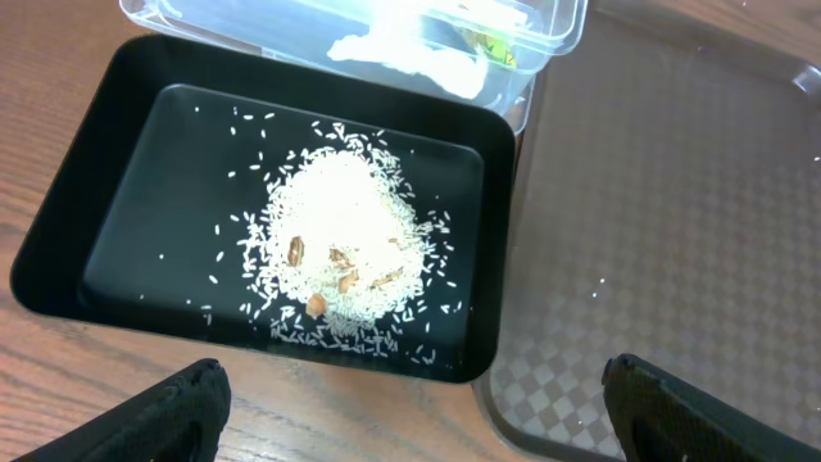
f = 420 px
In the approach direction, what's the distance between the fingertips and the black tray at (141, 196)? Close to 7.5 in.
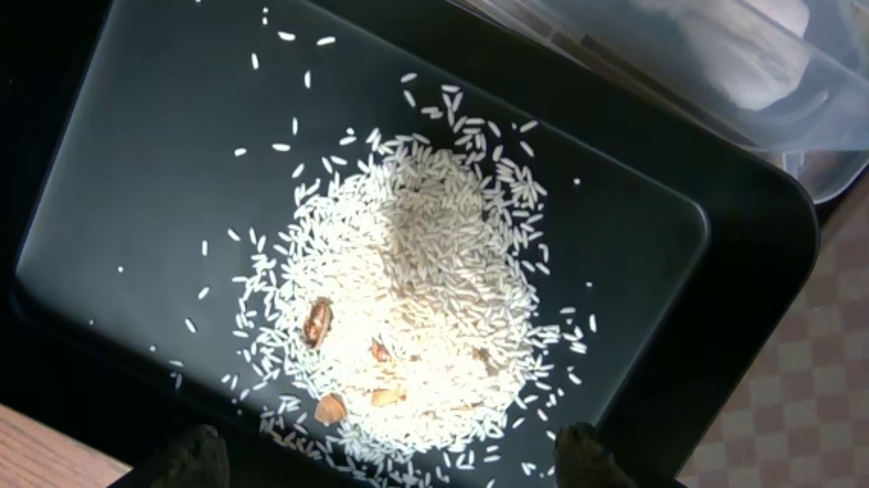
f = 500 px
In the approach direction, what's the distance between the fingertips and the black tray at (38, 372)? Close to 3.3 in.
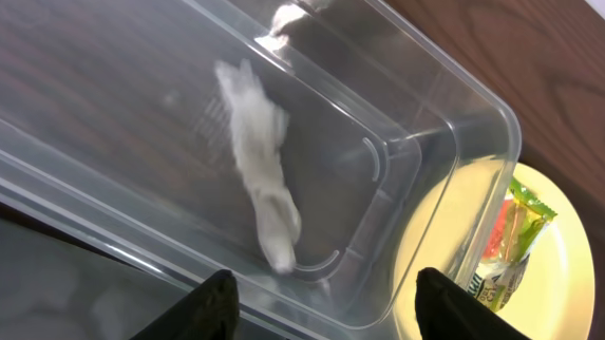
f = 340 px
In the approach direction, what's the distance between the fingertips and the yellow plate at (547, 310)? Close to 5.1 in.
